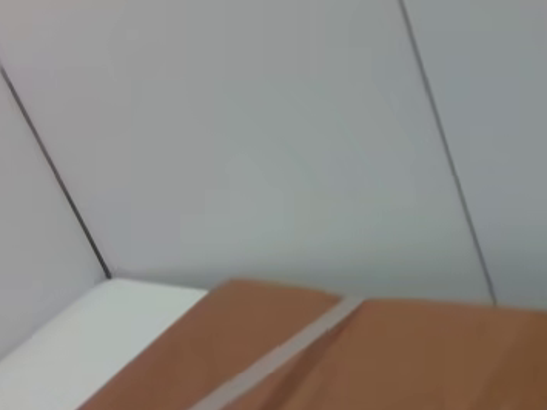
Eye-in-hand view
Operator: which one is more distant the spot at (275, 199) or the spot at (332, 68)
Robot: The spot at (275, 199).
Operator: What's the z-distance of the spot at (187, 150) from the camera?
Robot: 78.8 cm.
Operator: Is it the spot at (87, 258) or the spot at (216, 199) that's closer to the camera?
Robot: The spot at (216, 199).
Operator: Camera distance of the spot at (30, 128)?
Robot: 92.1 cm.
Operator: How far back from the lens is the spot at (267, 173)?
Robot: 74.1 cm.
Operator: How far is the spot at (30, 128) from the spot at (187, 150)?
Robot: 21.6 cm.
